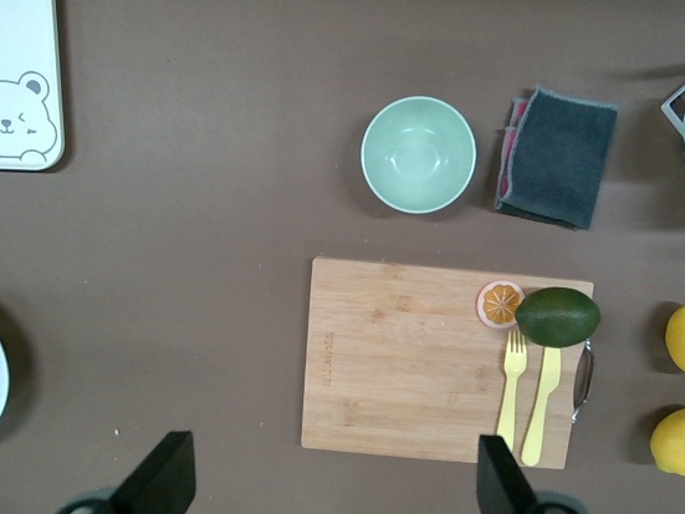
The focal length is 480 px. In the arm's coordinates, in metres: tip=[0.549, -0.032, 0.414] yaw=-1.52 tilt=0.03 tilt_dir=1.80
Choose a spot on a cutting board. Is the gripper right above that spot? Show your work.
Cutting board: pixel (419, 360)
Going straight down, the gripper lands at: (370, 280)
Error right in the picture ≈ 0.058 m
Error up in the picture ≈ -0.097 m
Picture right, in the arm's axes = (cos(yaw), sin(yaw)) = (cos(-1.52), sin(-1.52)) = (0.051, -0.999)
Picture up, in the arm's axes = (-sin(yaw), cos(yaw)) = (0.999, 0.051)
Move = error right × picture right + error up × picture up = 0.058 × (0.051, -0.999) + (-0.097) × (0.999, 0.051) = (-0.094, -0.063) m
Goal = tip + move = (0.549, -0.032) + (-0.094, -0.063) = (0.455, -0.095) m
Distance to move = √((-0.094)² + (-0.063)²) = 0.113 m
Lined up (within 0.02 m)? 0.113 ≥ 0.02, so no
